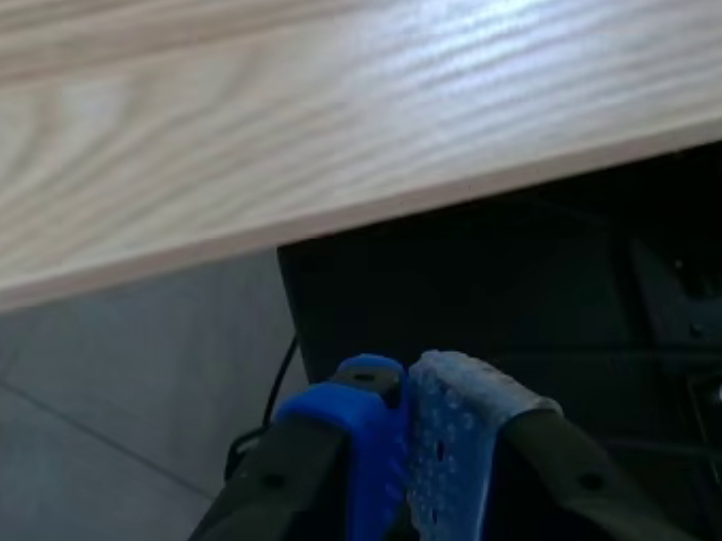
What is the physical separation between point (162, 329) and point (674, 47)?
760 mm

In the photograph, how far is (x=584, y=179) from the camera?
0.413 metres

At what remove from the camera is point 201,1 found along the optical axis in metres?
0.165

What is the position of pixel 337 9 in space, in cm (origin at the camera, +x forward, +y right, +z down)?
(16.8, -0.5, -5.0)

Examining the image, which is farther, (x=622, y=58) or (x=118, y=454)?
(x=118, y=454)

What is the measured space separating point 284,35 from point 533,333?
259 mm

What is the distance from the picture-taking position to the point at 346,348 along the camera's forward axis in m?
0.386

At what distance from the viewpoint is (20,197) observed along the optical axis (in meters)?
0.155

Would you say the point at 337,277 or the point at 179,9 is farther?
the point at 337,277

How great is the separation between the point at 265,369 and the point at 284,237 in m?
0.725

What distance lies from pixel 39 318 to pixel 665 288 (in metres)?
0.673

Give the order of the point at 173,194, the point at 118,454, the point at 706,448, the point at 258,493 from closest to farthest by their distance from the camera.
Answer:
the point at 258,493 < the point at 173,194 < the point at 706,448 < the point at 118,454

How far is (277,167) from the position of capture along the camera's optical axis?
160 mm

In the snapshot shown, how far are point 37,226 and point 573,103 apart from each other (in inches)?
4.12

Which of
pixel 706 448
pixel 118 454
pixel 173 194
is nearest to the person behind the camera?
pixel 173 194

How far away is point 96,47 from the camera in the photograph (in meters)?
0.162

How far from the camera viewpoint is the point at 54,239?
0.154 m

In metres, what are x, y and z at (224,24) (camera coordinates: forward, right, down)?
(0.165, -0.026, -0.047)

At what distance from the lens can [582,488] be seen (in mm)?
79

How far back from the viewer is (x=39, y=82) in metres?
0.159

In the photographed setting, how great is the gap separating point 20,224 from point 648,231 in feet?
1.039

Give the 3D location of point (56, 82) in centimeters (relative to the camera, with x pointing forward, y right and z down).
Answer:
(16.0, -5.7, -3.5)

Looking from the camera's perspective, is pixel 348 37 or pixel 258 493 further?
pixel 348 37
